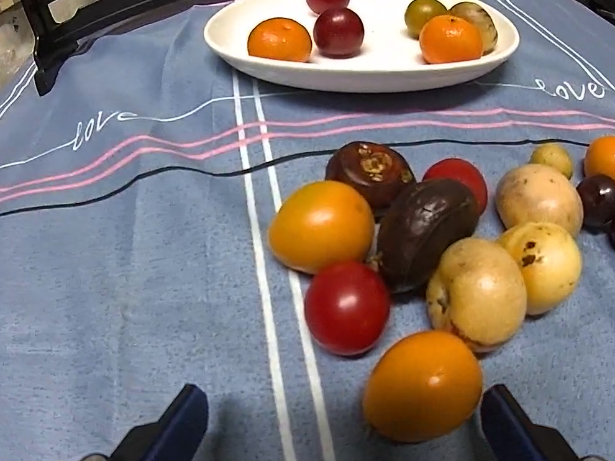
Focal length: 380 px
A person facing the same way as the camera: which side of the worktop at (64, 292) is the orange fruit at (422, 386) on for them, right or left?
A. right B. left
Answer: A
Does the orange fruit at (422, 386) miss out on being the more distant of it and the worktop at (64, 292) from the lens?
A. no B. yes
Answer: B
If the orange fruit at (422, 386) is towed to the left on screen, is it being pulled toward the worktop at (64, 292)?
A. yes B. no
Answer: A
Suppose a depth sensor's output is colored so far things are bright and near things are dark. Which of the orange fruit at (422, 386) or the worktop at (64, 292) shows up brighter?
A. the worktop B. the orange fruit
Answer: A
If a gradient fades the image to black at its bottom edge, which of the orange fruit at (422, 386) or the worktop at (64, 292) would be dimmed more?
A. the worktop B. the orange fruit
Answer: B
